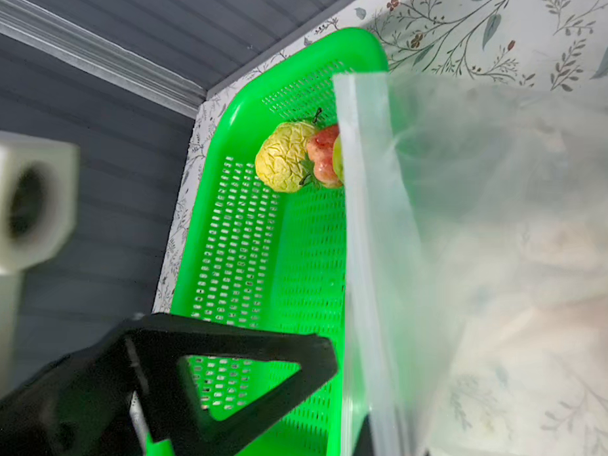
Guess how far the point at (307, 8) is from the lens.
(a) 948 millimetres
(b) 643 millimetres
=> (b) 643 millimetres
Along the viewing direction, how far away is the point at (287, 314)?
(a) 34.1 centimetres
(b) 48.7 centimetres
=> (b) 48.7 centimetres
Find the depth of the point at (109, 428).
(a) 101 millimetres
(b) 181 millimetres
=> (b) 181 millimetres
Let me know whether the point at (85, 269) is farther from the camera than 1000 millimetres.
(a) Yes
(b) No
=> (b) No
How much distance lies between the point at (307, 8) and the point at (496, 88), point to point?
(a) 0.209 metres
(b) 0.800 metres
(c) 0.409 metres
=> (c) 0.409 metres
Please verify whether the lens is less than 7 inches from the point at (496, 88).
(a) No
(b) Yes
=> (a) No
